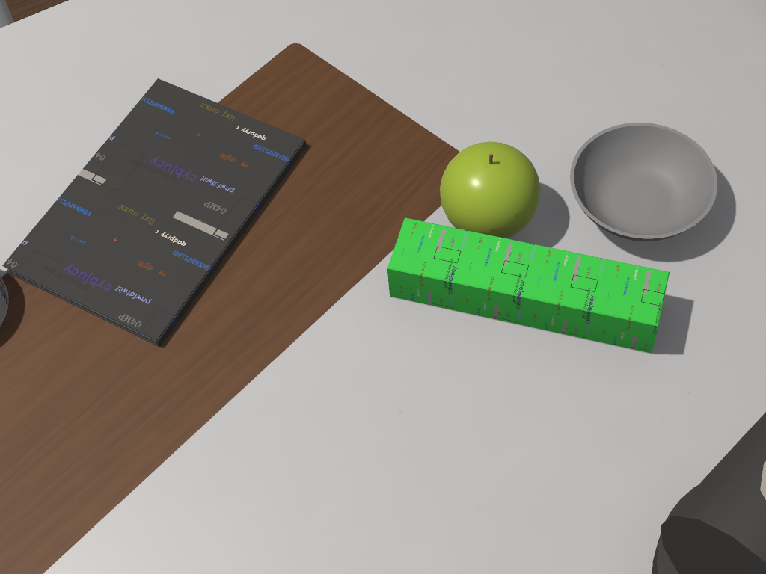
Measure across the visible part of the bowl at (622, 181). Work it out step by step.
True size ≈ 10.9 cm
Endpoints: (571, 181), (717, 181)
Apparent size = 717 - 571 = 146 px
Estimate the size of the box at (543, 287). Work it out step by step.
True size ≈ 19.6 cm
Endpoints: (391, 256), (661, 312)
Apparent size = sqrt((661 - 391)^2 + (312 - 256)^2) = 276 px
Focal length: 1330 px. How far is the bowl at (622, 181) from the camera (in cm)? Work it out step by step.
Distance from the camera = focal length * true size / apparent size = 1330 * 10.9 / 146 = 99.3 cm
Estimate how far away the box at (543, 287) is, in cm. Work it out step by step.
Distance from the camera = focal length * true size / apparent size = 1330 * 19.6 / 276 = 94.4 cm
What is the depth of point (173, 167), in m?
1.065
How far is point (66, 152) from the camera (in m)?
1.092
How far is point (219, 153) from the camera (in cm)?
107.0
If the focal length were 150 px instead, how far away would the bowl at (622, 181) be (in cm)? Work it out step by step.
Distance from the camera = focal length * true size / apparent size = 150 * 10.9 / 146 = 11.2 cm
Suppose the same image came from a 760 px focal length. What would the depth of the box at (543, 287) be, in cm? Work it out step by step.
Distance from the camera = focal length * true size / apparent size = 760 * 19.6 / 276 = 54.0 cm
